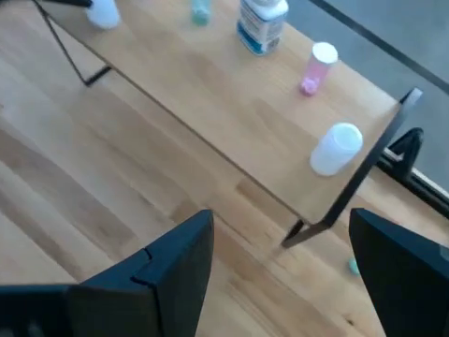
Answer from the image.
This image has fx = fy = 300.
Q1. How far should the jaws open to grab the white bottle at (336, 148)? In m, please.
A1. 0.033

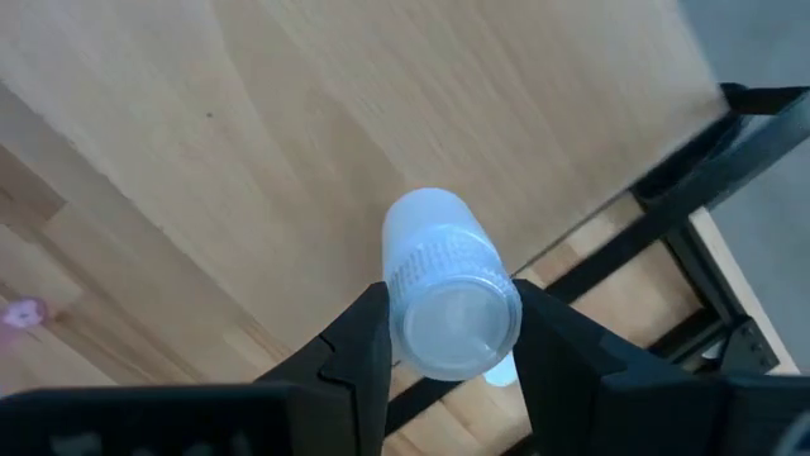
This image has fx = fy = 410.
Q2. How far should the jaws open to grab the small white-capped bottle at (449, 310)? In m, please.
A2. 0.029

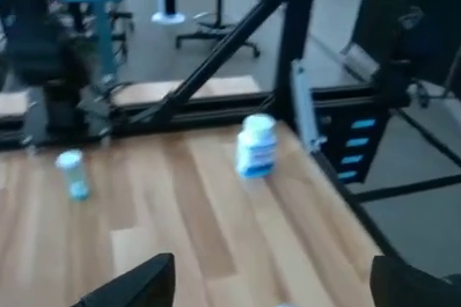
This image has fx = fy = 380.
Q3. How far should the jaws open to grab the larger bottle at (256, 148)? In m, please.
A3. 0.054

